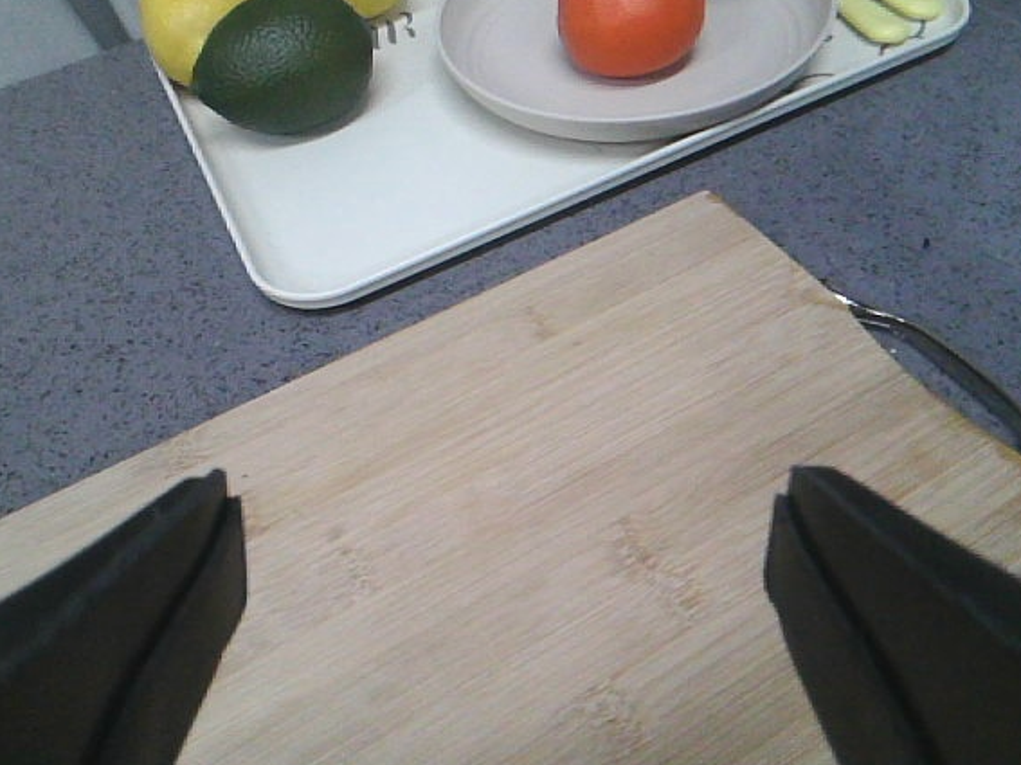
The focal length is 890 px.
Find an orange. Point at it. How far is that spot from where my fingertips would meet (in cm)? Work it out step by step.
Where the fingertips would meet: at (498, 577), depth ≈ 11.6 cm
Orange: at (631, 0), depth ≈ 40.2 cm
Forward = object depth − fingertip depth = 40.2 − 11.6 = 28.6 cm
Right of the fingertips ≈ 5.9 cm
Down from the fingertips ≈ -17.9 cm
Distance = √(forward² + right² + down²) = √(28.6² + 5.9² + (-17.9)²) = 34.3 cm
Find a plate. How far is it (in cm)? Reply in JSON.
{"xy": [771, 0], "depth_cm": 47.9}
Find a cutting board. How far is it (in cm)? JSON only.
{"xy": [506, 506], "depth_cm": 28.0}
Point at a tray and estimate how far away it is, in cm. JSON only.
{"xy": [343, 213], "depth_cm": 40.0}
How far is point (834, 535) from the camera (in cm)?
9.6
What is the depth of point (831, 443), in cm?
28.2
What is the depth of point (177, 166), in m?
0.439
